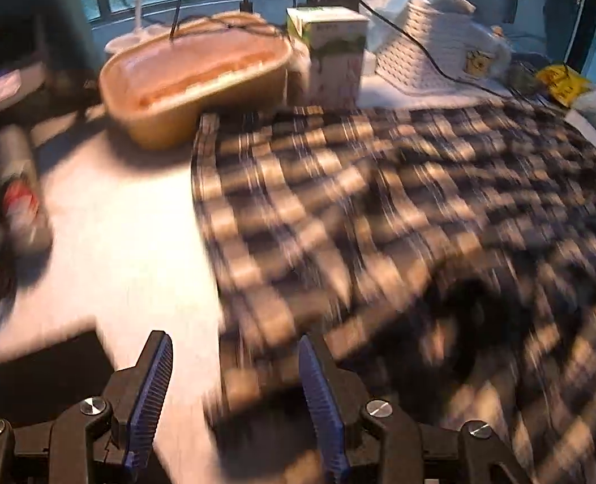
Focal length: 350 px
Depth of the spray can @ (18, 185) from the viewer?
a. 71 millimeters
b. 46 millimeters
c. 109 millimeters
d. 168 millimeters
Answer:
d
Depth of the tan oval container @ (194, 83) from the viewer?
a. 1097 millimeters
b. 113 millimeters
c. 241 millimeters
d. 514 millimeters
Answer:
c
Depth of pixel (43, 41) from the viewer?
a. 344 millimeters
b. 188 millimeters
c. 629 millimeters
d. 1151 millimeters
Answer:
b
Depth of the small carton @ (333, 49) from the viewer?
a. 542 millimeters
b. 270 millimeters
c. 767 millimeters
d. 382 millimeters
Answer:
b
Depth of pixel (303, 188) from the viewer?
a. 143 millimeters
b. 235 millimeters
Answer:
b
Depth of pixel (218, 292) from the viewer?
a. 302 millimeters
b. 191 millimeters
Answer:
b
